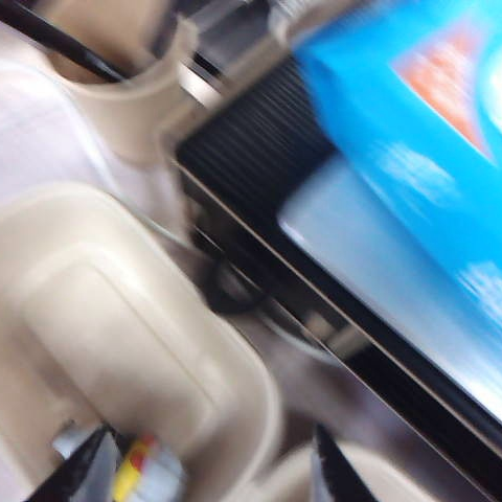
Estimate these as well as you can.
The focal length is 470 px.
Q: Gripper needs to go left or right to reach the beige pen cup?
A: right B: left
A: B
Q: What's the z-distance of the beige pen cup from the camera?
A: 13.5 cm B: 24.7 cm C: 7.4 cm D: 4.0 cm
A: B
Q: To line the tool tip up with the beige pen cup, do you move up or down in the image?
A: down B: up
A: B
